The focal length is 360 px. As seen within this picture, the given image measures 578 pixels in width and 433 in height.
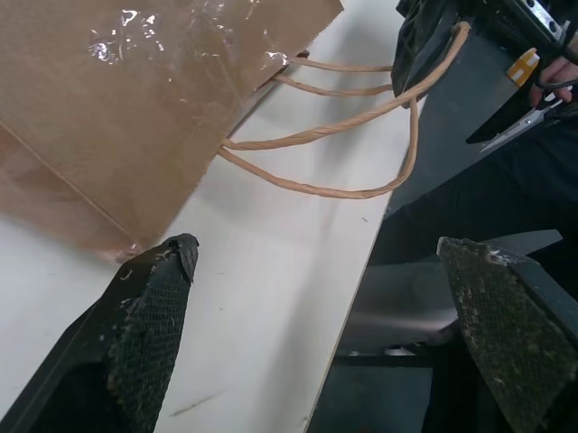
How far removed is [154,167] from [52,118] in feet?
0.097

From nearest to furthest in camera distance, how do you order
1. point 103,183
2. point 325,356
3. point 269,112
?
point 103,183, point 325,356, point 269,112

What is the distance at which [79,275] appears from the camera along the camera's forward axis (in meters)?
0.123

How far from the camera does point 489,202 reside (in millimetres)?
671

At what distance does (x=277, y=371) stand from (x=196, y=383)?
0.102ft

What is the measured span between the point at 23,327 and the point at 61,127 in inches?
2.72

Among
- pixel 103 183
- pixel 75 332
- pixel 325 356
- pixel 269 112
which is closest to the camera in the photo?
pixel 75 332

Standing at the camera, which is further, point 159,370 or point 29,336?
point 29,336

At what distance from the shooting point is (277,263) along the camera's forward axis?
0.535 feet

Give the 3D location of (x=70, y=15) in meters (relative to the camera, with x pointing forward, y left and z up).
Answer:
(0.093, 0.058, 0.054)

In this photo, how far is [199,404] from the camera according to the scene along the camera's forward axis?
0.123 m

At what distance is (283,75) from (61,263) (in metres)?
0.170

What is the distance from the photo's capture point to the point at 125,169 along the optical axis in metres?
0.104

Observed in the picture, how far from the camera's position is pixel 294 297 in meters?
0.158

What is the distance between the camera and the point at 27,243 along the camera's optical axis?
0.122 metres

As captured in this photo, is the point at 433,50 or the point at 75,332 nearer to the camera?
the point at 75,332

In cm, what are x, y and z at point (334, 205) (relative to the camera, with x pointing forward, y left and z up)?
(19.4, -2.4, 0.7)

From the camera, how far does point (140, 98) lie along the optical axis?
10.5 centimetres

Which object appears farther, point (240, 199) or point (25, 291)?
point (240, 199)

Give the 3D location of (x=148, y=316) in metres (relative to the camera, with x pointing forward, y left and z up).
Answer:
(0.069, 0.027, -0.019)

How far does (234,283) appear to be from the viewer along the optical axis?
150mm

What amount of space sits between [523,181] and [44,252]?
69.8 cm
